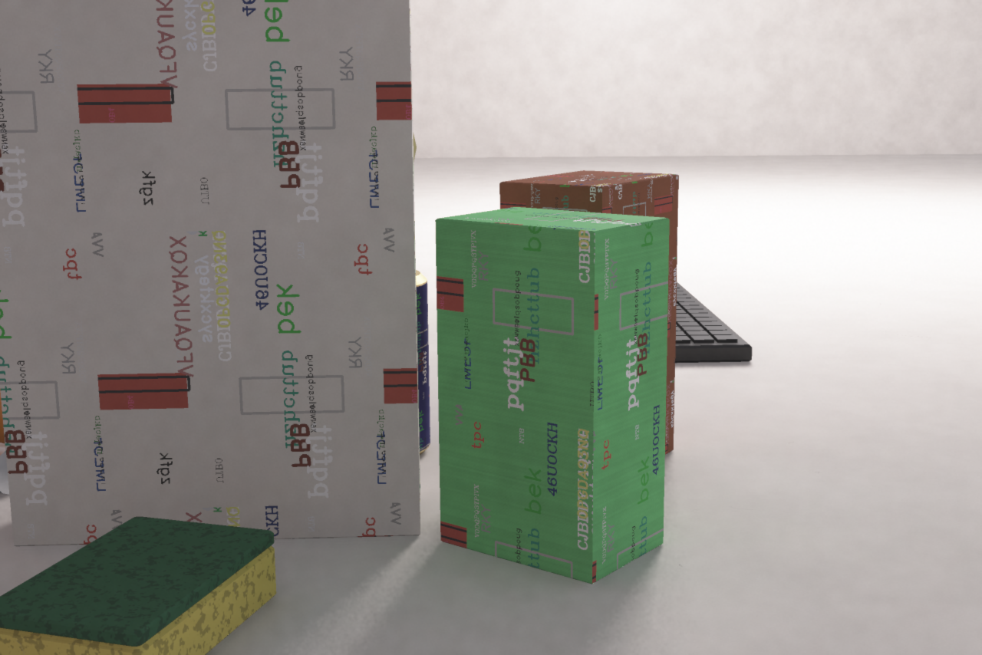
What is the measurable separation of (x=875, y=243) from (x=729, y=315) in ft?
1.878

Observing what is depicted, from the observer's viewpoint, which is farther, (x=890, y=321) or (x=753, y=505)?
(x=890, y=321)

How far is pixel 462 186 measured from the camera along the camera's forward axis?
2.577 meters

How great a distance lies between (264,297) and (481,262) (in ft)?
0.355

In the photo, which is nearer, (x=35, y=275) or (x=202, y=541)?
(x=202, y=541)

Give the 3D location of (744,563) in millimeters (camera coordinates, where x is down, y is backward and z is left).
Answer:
(111, -600, -119)

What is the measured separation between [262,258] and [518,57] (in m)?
2.880

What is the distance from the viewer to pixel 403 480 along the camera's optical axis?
0.632m

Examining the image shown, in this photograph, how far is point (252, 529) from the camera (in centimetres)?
56.2

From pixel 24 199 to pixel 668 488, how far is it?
1.205 ft

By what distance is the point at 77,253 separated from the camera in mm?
602

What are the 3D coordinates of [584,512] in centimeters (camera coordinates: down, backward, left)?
(8.3, -57.2, -4.2)

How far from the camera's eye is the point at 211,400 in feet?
2.031

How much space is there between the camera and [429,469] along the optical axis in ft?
2.444

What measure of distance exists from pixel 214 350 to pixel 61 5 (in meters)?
0.173

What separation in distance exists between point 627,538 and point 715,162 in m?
2.673

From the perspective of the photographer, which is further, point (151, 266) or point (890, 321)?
point (890, 321)

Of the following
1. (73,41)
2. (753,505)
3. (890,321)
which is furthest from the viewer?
(890,321)

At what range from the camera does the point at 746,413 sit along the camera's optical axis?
862 millimetres

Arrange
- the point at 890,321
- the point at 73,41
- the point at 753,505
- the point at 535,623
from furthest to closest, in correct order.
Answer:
the point at 890,321
the point at 753,505
the point at 73,41
the point at 535,623

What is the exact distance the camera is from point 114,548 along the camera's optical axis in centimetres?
54.2

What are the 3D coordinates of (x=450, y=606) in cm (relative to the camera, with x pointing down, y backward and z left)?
(12.1, -55.4, 1.8)

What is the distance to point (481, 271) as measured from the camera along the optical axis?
1.923 ft
